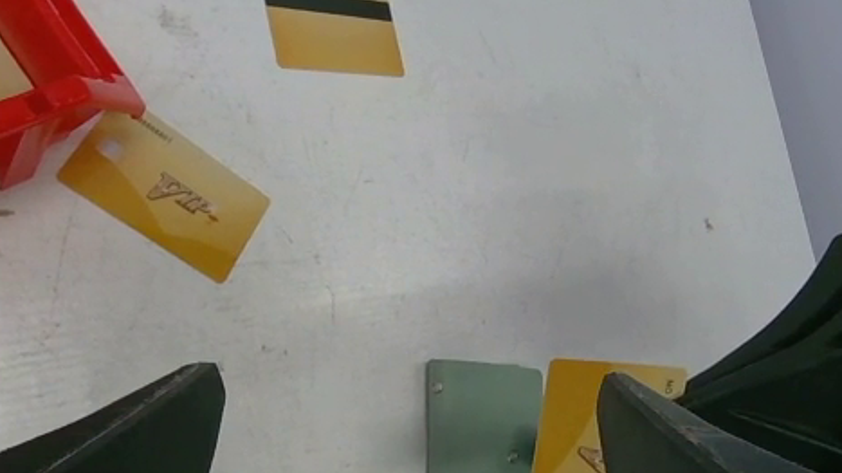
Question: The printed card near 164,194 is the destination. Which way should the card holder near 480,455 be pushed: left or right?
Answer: left

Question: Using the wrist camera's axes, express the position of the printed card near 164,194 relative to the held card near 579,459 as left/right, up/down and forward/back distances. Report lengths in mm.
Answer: 180 millimetres to the left, 110 millimetres up and 61 millimetres forward

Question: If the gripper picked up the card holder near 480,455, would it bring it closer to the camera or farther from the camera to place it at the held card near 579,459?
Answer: closer

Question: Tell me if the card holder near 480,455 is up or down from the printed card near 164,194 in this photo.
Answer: down

